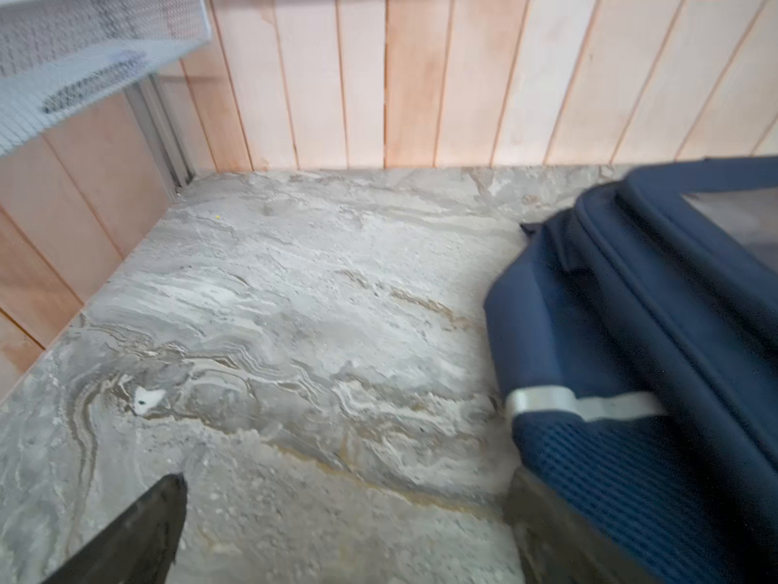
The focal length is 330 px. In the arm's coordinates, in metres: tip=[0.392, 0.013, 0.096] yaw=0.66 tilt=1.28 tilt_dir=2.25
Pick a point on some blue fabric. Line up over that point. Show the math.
Blue fabric: at (634, 301)
Spot straight below the gripper: (355, 557)
Offset right in the image ≈ 0.131 m
Offset up in the image ≈ 0.071 m
Image right, in the arm's axes = (cos(yaw), sin(yaw)) = (cos(0.66), sin(0.66)) = (0.790, 0.613)
Image up, in the arm's axes = (-sin(yaw), cos(yaw)) = (-0.613, 0.790)
Move = offset right × image right + offset up × image up = 0.131 × (0.790, 0.613) + 0.071 × (-0.613, 0.790) = (0.060, 0.136) m
Goal = tip + move = (0.392, 0.013) + (0.060, 0.136) = (0.452, 0.149) m
Length of the move = √(0.060² + 0.136²) = 0.149 m
Lined up to begin with (within 0.02 m)? 0.149 ≥ 0.02, so no
